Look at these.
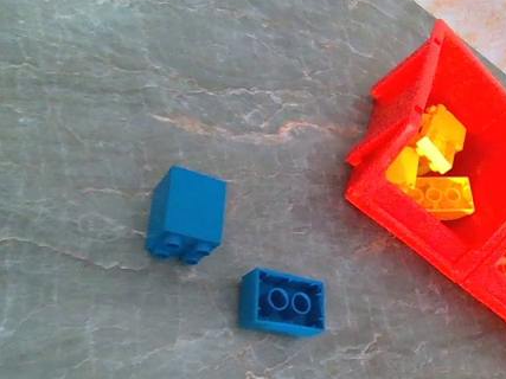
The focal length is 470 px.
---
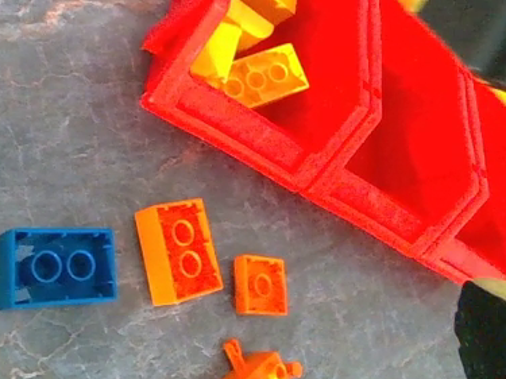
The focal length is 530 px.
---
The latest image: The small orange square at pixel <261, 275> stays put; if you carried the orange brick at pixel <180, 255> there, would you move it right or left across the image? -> right
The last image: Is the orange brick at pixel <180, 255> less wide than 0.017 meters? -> no
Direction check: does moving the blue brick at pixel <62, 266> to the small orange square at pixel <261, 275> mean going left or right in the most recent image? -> right
